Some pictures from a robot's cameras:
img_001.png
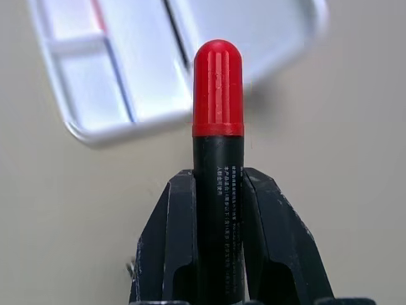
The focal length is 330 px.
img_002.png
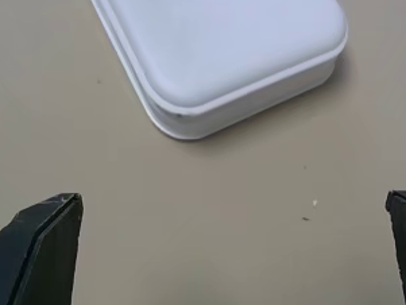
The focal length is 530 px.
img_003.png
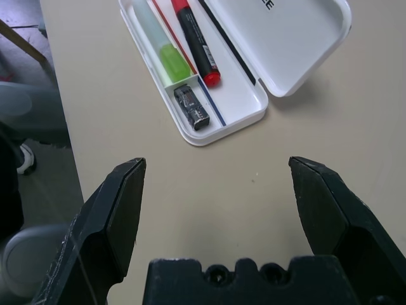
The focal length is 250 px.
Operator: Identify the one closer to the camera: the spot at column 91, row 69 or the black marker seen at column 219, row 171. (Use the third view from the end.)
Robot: the black marker seen at column 219, row 171
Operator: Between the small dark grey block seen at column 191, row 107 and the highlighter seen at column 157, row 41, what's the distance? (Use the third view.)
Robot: about 87 mm
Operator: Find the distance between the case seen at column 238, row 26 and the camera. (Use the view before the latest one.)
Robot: about 214 mm
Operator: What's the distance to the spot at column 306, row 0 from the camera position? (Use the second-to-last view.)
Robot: about 222 mm
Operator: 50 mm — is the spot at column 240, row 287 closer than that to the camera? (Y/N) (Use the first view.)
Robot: N
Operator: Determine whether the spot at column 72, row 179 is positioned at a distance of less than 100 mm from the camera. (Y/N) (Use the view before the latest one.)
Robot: N
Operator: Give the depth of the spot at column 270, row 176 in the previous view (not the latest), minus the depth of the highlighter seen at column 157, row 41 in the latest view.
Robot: -44 mm
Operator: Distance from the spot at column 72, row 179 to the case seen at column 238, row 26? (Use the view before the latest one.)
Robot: about 90 mm
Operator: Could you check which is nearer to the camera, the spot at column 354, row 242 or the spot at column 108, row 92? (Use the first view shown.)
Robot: the spot at column 108, row 92
